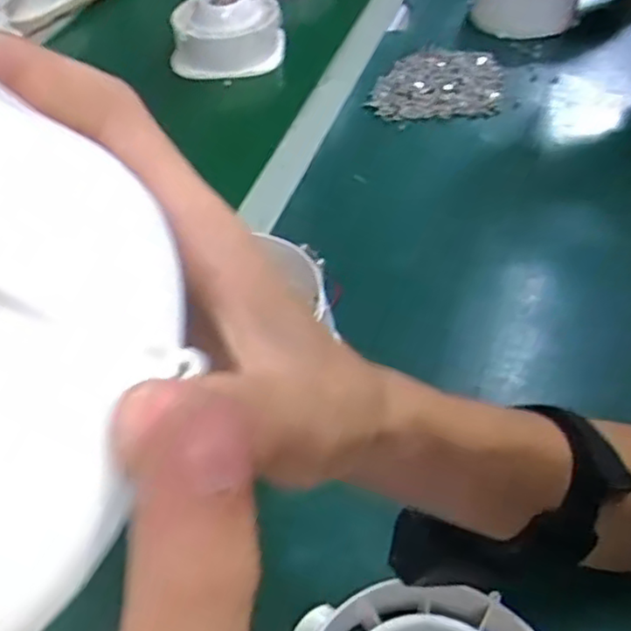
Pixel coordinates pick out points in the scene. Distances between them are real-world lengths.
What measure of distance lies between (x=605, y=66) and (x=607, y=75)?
0.055 ft

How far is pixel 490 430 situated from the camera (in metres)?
0.25

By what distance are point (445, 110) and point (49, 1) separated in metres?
0.59

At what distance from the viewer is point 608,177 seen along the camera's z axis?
2.093ft

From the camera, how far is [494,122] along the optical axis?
68.8cm

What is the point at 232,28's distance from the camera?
757mm

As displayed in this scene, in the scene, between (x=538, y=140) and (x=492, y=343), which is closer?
(x=492, y=343)

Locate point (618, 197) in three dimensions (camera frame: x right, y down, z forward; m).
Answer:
(0.278, -0.109, 0.625)

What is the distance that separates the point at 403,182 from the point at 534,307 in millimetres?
183

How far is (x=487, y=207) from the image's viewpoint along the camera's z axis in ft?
2.05

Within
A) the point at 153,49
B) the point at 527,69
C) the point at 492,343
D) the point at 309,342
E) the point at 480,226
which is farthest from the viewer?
the point at 153,49

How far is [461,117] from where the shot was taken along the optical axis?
2.272 ft

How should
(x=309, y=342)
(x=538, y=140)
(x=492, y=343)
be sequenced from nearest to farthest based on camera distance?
(x=309, y=342) < (x=492, y=343) < (x=538, y=140)

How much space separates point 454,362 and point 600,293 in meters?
0.14

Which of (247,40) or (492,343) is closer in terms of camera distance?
(492,343)

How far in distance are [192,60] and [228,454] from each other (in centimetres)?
76.8

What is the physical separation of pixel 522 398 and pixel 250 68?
525mm

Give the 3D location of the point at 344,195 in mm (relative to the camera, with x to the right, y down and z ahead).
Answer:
(27, -114, 627)

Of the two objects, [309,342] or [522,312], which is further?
[522,312]

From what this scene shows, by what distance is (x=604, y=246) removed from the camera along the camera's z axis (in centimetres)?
58.1

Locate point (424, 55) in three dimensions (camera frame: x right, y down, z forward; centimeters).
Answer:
(12.4, -29.8, 75.7)

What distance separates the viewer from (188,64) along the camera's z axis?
790mm

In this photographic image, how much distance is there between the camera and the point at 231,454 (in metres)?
0.10
